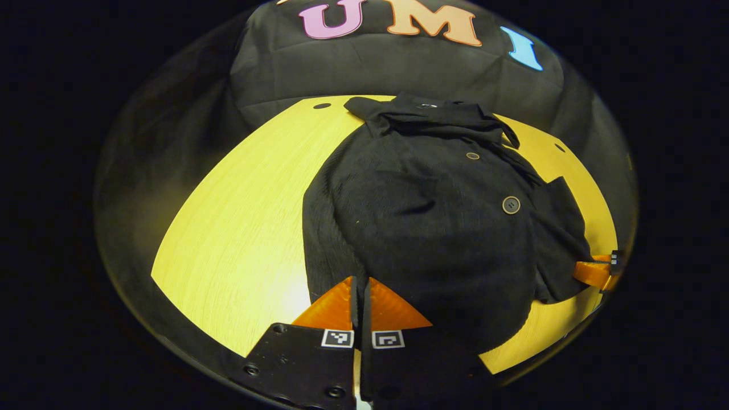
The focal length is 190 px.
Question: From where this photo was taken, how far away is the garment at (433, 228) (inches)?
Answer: about 6.0 inches

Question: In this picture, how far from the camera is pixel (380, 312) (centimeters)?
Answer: about 8.7 centimeters

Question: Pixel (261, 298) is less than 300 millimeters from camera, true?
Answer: yes

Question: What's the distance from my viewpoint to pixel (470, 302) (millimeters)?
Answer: about 105 millimeters

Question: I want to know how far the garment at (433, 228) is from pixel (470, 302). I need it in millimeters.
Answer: about 83 millimeters

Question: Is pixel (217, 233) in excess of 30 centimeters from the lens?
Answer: no

